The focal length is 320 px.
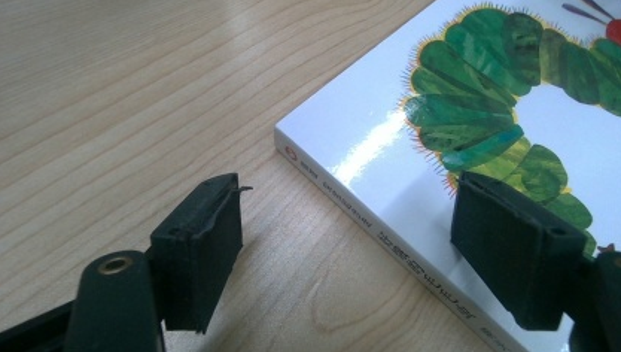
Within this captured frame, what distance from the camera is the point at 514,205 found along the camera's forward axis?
72 millimetres

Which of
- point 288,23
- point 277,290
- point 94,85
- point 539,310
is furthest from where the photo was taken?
point 288,23

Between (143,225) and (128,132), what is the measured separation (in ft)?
0.14

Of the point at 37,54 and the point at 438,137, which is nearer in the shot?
the point at 438,137

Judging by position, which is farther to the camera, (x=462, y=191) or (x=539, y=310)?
(x=462, y=191)

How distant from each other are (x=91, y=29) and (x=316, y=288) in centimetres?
16.2

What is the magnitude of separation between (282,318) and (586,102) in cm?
14.3

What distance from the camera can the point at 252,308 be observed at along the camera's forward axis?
0.11 metres

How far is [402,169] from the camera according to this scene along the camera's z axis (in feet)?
0.34

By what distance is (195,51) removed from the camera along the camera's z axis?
156mm

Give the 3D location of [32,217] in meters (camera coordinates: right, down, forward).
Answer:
(-0.098, 0.014, 0.114)

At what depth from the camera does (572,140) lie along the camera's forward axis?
115 mm

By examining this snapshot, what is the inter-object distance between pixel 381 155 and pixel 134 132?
100 millimetres

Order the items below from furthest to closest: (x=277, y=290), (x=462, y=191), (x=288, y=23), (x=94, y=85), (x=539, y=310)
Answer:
1. (x=288, y=23)
2. (x=94, y=85)
3. (x=277, y=290)
4. (x=462, y=191)
5. (x=539, y=310)

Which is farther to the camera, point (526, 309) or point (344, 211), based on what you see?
point (344, 211)

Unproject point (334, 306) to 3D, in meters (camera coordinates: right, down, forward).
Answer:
(0.008, 0.044, 0.108)

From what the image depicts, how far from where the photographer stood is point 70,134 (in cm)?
13.0

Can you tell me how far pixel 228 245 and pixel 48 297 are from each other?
7.1cm

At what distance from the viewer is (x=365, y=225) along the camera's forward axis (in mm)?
118

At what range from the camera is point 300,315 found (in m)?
0.11

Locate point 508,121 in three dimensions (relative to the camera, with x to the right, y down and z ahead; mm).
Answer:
(73, -20, 117)

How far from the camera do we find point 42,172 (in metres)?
0.12

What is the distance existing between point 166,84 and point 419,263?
129 mm
